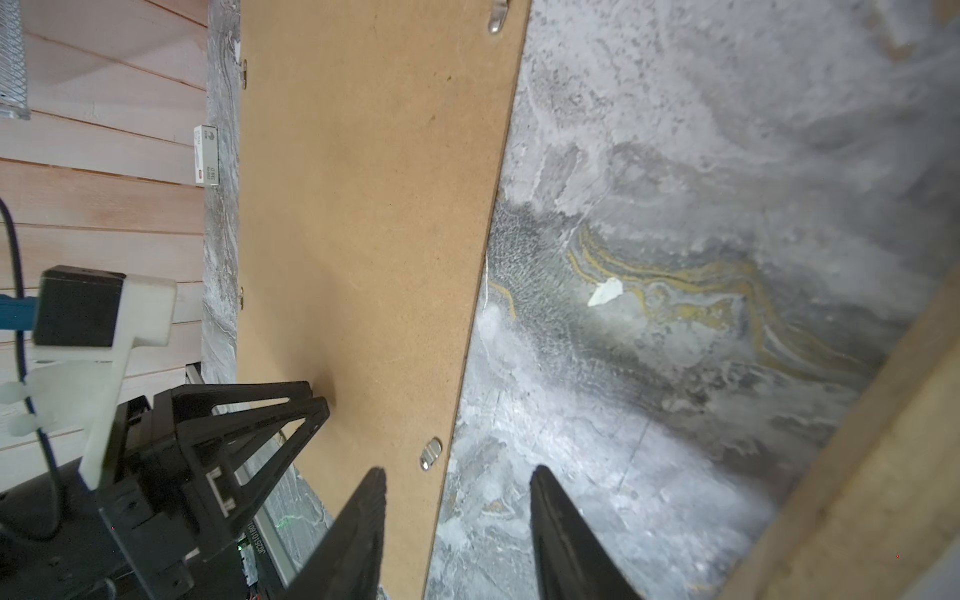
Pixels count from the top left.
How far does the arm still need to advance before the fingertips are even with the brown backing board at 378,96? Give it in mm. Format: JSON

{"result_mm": 149}

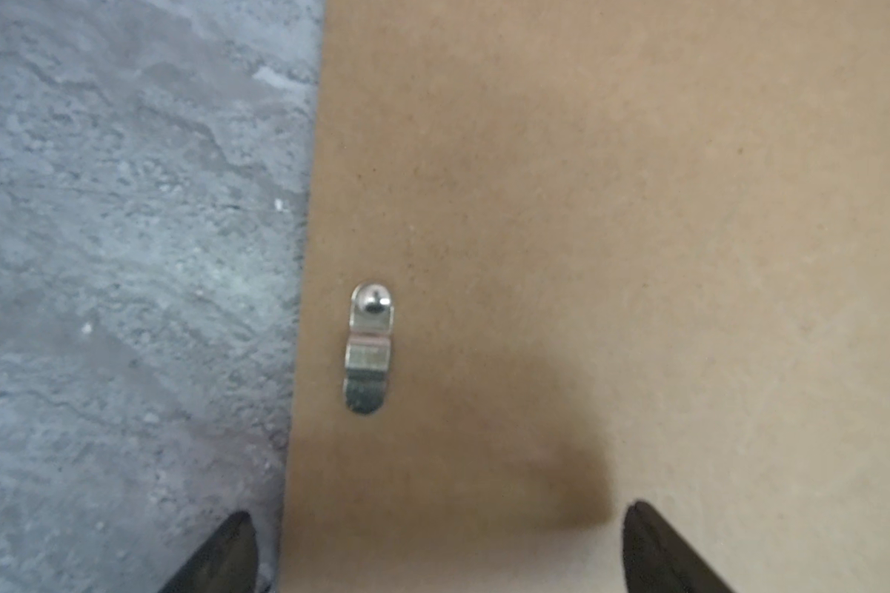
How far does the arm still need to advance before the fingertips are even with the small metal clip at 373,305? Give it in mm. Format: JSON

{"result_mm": 19}

